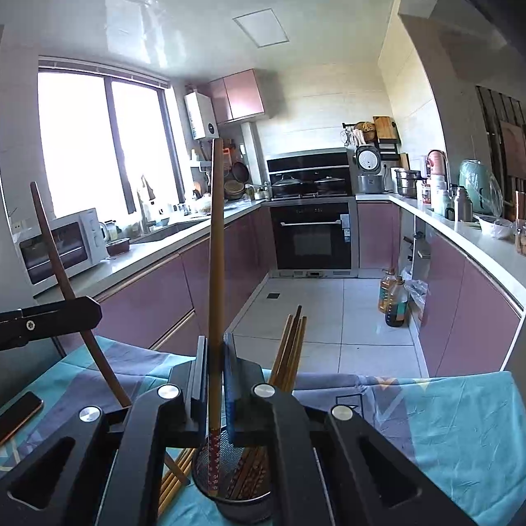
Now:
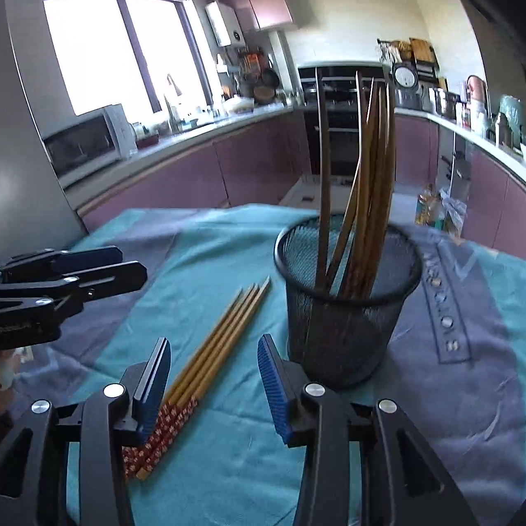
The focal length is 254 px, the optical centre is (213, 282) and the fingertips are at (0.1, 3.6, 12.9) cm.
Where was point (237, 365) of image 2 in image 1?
[177, 505]
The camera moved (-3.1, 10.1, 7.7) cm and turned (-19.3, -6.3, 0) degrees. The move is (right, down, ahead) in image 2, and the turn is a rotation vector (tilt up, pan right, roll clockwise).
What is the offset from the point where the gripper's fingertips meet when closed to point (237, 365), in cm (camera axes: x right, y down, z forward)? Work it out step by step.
In image 1: (177, 505)
Lens distortion: too large to triangulate
Estimated depth ~ 19.8 cm
Right of the camera ~ 1.9 cm
Down from the camera ~ 6.7 cm
Offset = (right, down, depth) - fingertips = (1.9, 6.7, 19.8) - (0.1, 3.6, 12.9) = (1.8, 3.1, 6.9) cm
Is that point where the fingertips would close? no
